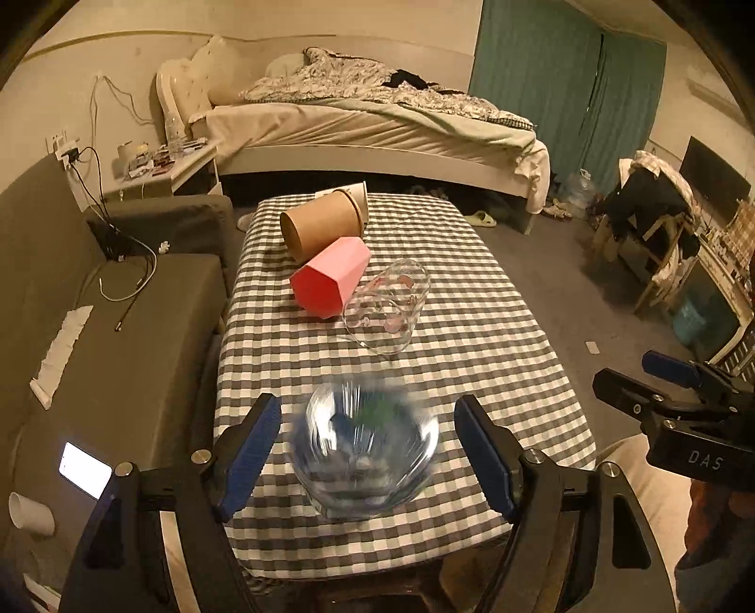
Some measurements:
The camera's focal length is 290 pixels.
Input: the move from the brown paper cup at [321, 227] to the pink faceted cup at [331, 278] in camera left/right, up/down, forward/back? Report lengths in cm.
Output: right 2.1 cm, then down 7.5 cm, then back 5.9 cm
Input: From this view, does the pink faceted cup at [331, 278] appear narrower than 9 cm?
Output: yes
